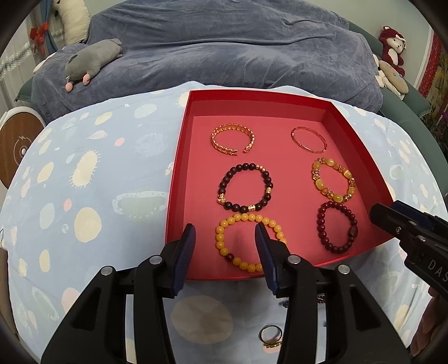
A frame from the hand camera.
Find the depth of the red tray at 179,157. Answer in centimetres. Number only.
16.0
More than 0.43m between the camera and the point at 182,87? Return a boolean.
false
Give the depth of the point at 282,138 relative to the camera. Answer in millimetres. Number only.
239
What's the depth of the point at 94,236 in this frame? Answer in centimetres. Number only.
14.7
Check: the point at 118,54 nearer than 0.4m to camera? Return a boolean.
false
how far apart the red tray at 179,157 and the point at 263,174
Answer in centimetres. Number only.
9.6
